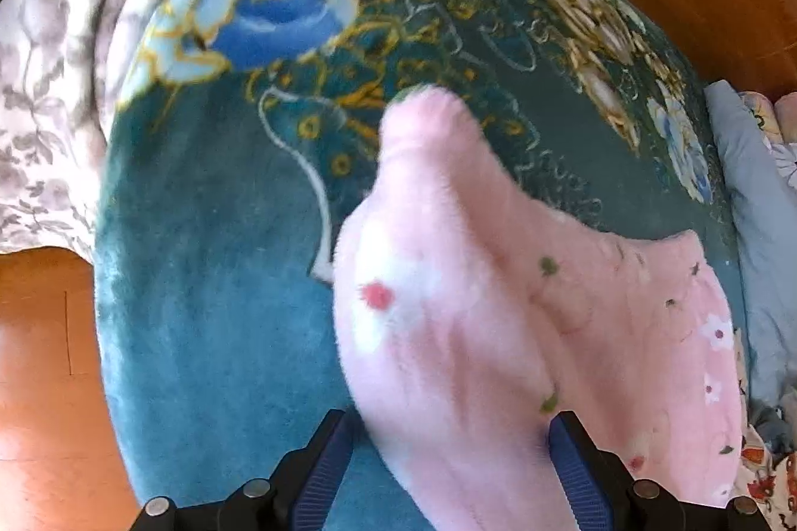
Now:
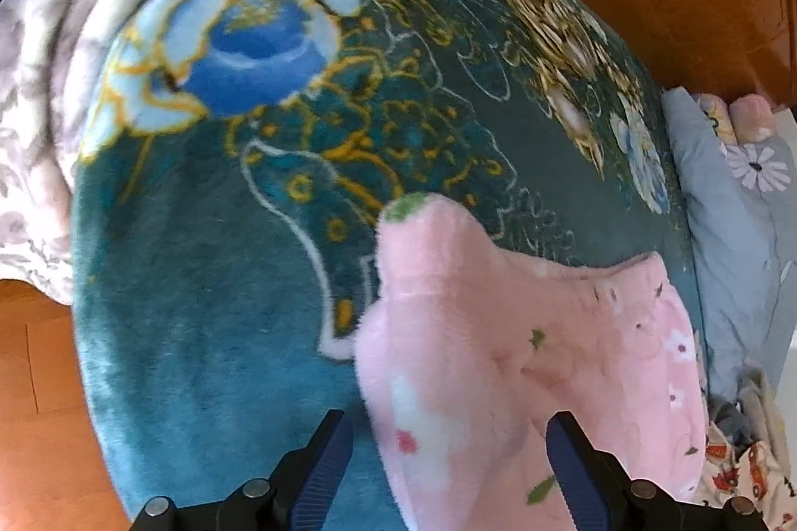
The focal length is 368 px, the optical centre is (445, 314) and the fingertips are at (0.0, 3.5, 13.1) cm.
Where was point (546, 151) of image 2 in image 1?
[573, 121]
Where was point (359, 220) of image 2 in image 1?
[365, 157]
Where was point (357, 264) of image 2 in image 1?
[359, 196]
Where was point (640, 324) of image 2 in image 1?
[672, 299]
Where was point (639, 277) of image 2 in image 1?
[672, 250]
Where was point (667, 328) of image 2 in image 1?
[703, 311]
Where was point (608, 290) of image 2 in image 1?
[634, 253]
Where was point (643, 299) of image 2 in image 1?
[676, 274]
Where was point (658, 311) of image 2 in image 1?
[694, 291]
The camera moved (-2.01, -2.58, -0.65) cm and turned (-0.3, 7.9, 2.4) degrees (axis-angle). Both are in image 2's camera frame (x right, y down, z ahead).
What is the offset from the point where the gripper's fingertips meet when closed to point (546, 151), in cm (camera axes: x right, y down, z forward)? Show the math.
Match in image 1: (573, 121)
Lens distortion: too large to triangulate
Depth by eye ≈ 25.5 cm
Right of the camera ≈ 7.8 cm
Down from the camera ≈ -12.6 cm
Offset = (right, down, depth) - fingertips = (7.8, -12.6, 25.5) - (0.0, 3.5, 13.1) = (7.8, -16.1, 12.4) cm
If I closed now, would that point be between the fingertips? no
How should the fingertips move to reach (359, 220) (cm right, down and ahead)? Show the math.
Match in image 1: (365, 157)
Lens distortion: too large to triangulate
Depth by eye ≈ 13.9 cm
Right of the camera ≈ -3.4 cm
Down from the camera ≈ -3.7 cm
Offset = (right, down, depth) - fingertips = (-3.4, -3.7, 13.9) - (0.0, 3.5, 13.1) = (-3.4, -7.2, 0.8) cm
If I closed now, would that point be between the fingertips? no
